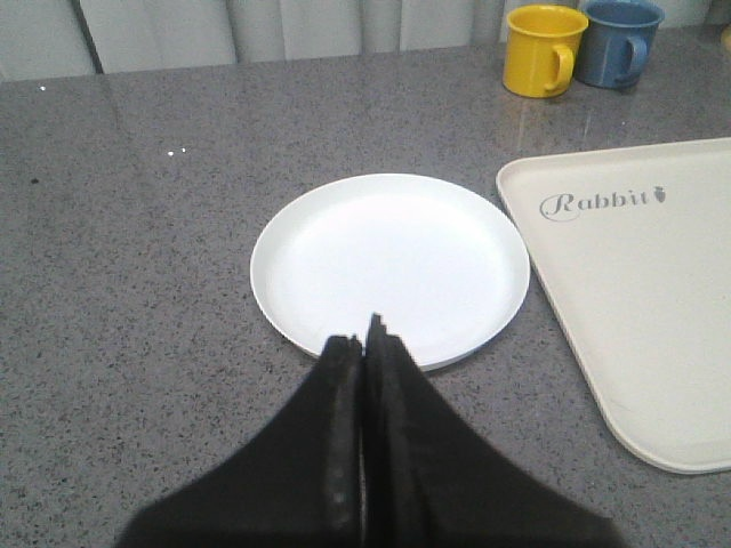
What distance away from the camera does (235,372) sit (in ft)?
1.105

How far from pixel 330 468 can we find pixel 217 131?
0.516m

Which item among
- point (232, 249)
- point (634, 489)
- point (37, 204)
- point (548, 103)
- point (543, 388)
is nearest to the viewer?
point (634, 489)

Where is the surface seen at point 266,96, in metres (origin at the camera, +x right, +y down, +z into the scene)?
(-0.106, -0.162, 0.599)

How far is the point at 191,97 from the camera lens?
603 millimetres

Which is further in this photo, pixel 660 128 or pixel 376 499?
pixel 660 128

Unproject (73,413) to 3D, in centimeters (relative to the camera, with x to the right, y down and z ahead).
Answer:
(-16.6, 9.4, 32.1)

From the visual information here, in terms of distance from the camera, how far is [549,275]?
381 millimetres

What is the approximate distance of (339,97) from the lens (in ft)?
1.937

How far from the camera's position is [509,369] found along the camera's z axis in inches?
13.05

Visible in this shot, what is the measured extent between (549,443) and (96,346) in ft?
0.907

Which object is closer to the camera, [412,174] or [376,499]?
[376,499]

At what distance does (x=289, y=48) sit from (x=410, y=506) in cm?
65.1

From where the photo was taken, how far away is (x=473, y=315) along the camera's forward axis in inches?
14.20

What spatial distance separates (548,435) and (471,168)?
251 mm

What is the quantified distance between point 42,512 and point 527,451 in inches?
9.69

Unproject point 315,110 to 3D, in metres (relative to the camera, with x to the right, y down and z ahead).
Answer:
(-0.052, -0.141, 0.572)

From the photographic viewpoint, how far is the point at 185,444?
0.304 metres

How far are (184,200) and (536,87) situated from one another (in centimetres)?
35.4

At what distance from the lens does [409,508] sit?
0.068 m

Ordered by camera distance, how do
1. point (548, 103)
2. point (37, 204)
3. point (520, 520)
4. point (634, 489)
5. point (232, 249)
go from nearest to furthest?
point (520, 520)
point (634, 489)
point (232, 249)
point (37, 204)
point (548, 103)

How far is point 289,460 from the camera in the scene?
72 millimetres
